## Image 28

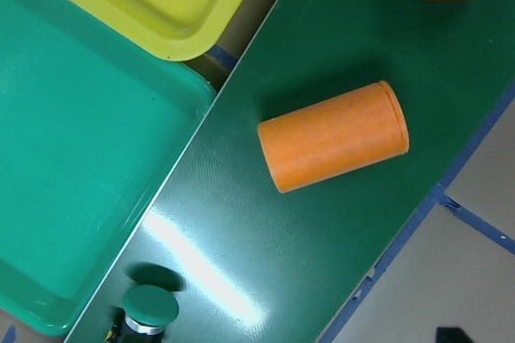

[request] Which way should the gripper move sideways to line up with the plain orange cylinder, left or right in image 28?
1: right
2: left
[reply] 1: right
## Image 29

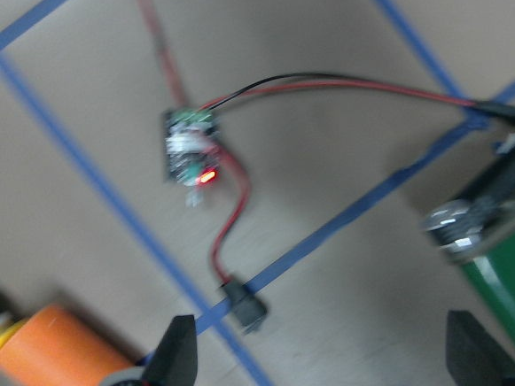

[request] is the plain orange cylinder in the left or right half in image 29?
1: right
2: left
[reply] 2: left
